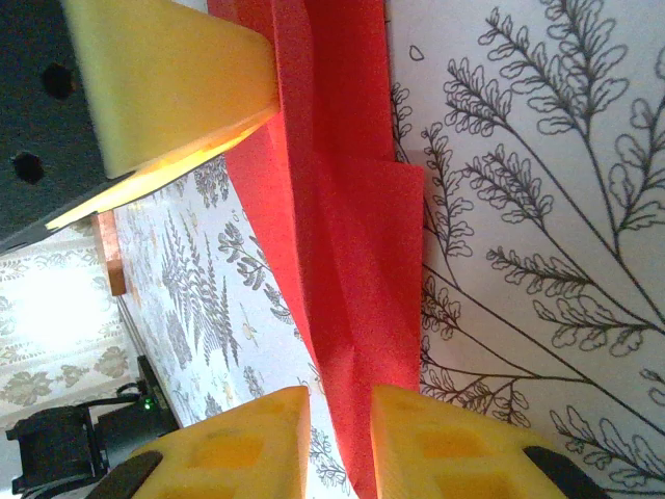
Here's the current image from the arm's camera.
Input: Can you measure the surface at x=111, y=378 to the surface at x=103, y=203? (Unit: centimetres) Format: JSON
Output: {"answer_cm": 79.7}
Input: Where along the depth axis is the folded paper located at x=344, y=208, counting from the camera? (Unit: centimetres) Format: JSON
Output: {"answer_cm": 10.0}
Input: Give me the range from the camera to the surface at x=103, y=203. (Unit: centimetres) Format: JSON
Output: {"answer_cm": 9.6}
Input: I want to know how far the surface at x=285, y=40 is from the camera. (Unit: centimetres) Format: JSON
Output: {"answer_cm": 8.6}
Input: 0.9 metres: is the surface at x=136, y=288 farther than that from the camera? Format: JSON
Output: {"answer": false}
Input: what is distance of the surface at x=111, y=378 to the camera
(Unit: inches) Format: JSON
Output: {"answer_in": 29.8}
